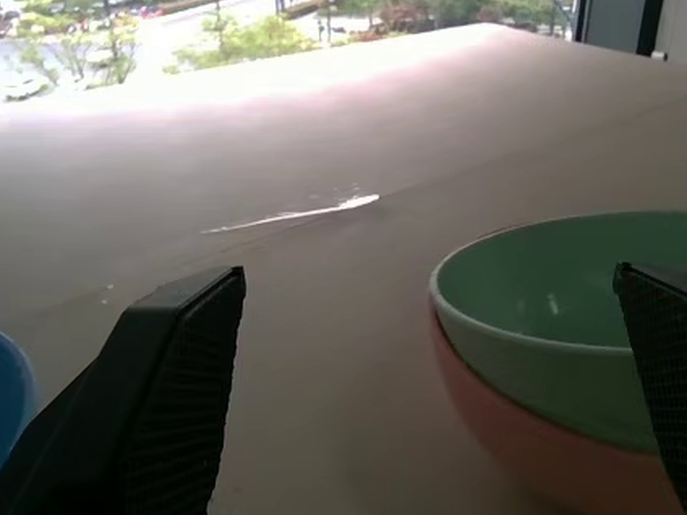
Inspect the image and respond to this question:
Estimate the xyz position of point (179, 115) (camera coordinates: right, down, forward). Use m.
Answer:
(-0.144, -0.126, 0.575)

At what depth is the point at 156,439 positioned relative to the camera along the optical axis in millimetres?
69

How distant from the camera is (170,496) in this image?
0.07 m

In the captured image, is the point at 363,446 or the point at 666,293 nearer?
the point at 666,293

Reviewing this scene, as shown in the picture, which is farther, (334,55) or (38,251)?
(334,55)

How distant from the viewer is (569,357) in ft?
0.52

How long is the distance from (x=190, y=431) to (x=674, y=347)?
0.207 feet

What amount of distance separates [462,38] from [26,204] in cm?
59.6

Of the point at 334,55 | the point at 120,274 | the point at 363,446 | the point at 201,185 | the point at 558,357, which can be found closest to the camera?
the point at 558,357

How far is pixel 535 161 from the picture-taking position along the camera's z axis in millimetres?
464

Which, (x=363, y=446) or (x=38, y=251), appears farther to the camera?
(x=38, y=251)

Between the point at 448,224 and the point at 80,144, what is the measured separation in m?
0.31

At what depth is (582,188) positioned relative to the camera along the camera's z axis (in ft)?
1.37

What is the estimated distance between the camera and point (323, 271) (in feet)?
1.11

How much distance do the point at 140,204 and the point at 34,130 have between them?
0.653ft

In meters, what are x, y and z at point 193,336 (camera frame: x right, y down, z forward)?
(-0.018, 0.009, 0.081)

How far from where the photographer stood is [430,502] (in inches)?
8.22

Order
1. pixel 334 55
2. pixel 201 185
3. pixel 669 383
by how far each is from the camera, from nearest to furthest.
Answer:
1. pixel 669 383
2. pixel 201 185
3. pixel 334 55

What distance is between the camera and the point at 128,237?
38.1 centimetres

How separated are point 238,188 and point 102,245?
97 mm

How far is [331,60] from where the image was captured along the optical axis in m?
0.74

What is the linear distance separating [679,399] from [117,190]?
41.1 cm

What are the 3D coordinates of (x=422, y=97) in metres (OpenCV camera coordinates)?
(0.076, -0.152, 0.606)
